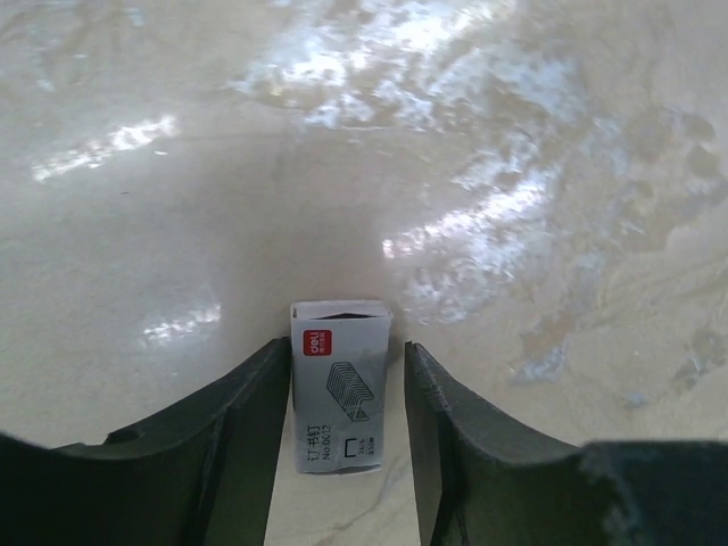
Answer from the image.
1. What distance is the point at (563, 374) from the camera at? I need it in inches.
Close to 6.8 inches.
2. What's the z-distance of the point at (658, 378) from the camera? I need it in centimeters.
About 17.9 centimeters.
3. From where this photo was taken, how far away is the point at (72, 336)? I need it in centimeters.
Its depth is about 13.9 centimeters.
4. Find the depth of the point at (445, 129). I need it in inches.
Depth: 5.4 inches.
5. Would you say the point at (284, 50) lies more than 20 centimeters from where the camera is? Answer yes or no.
No
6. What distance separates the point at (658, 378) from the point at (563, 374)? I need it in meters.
approx 0.043 meters
